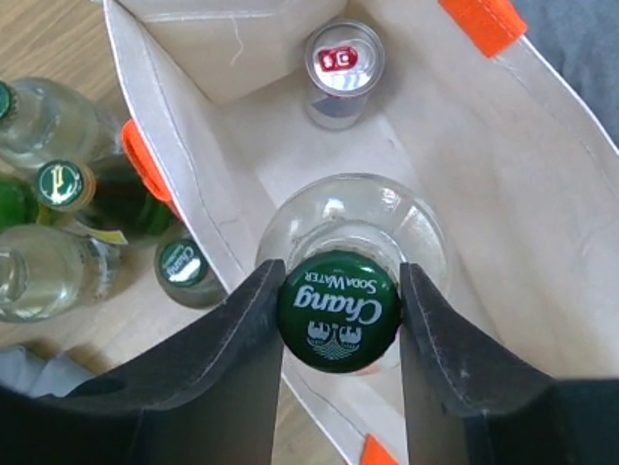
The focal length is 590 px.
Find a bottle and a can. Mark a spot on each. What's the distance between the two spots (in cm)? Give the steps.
Bottle: pixel (27, 273), depth ≈ 35.5 cm
Can: pixel (344, 48), depth ≈ 38.3 cm
Gap in the image plane ≈ 23.9 cm
Depth gap = 38.3 - 35.5 = 2.8 cm
Straight-line distance = √(gap in the image plane² + depth gap²) = √(23.9² + 2.8²) = 24.1 cm
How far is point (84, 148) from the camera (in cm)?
40.2
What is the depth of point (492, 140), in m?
0.387
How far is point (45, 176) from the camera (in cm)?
30.8
